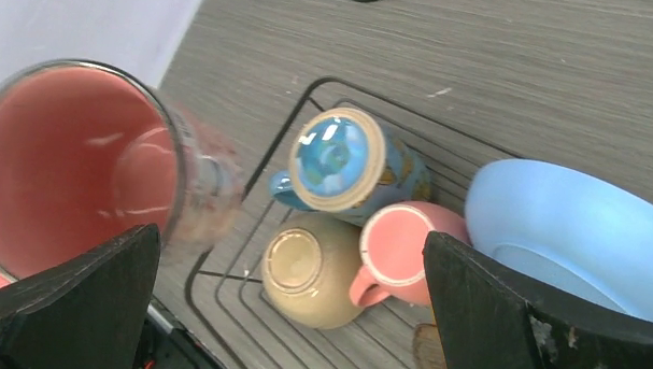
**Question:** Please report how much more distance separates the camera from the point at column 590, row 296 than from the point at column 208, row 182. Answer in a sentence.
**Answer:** Along the optical axis, the point at column 590, row 296 is offset behind the point at column 208, row 182 by 83 mm.

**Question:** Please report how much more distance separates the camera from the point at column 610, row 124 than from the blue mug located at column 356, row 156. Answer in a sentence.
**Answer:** Along the optical axis, the point at column 610, row 124 is offset behind the blue mug located at column 356, row 156 by 57 mm.

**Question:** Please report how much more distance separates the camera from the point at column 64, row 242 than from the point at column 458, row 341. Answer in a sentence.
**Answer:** Along the optical axis, the point at column 64, row 242 is offset behind the point at column 458, row 341 by 75 mm.

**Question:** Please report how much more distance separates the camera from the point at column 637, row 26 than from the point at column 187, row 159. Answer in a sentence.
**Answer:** Along the optical axis, the point at column 637, row 26 is offset behind the point at column 187, row 159 by 251 mm.

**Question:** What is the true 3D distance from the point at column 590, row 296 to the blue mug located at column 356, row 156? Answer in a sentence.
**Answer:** The point at column 590, row 296 and the blue mug located at column 356, row 156 sit about 170 mm from each other.

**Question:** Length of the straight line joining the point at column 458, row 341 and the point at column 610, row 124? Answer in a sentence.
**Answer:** The real-world distance between the point at column 458, row 341 and the point at column 610, row 124 is approximately 363 mm.

